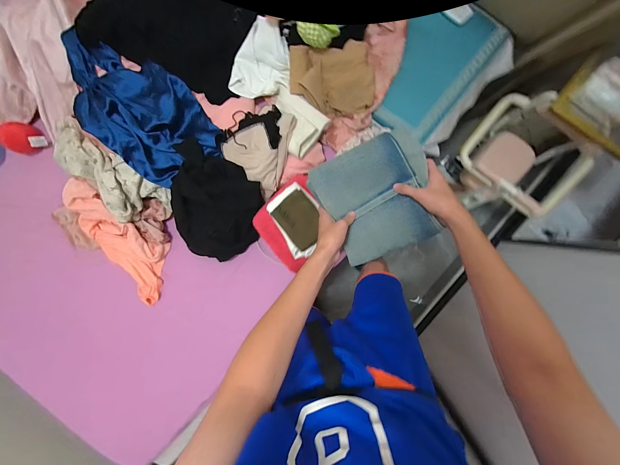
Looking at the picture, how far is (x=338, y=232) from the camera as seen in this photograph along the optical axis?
0.47m

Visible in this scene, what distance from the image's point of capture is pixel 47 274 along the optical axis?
0.84m

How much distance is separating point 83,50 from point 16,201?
739mm

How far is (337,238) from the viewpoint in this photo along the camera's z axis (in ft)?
1.53

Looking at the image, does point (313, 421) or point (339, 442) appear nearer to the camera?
point (339, 442)

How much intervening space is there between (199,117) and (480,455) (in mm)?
1117

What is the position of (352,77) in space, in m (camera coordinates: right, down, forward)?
(0.124, -0.450, 0.773)

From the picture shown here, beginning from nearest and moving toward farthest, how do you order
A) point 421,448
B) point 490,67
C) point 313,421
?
point 421,448 < point 313,421 < point 490,67

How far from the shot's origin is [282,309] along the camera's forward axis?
1.314 ft

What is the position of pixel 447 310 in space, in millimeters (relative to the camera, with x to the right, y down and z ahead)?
(569, 324, 1106)

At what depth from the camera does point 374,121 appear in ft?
2.71

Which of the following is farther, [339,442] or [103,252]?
[103,252]

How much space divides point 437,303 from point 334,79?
0.98 m

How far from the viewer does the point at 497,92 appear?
1.03m

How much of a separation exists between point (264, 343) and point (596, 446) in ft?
1.11

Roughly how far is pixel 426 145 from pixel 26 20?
1221 mm

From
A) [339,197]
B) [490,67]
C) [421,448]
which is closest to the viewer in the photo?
[421,448]

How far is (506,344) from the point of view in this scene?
1.106ft

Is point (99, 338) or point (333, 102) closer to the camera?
point (333, 102)

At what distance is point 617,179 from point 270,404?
1.57 metres

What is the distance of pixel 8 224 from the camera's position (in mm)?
1041

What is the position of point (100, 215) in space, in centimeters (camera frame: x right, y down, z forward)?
(-68.8, -5.6, 87.8)

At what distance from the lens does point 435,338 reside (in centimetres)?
111.8
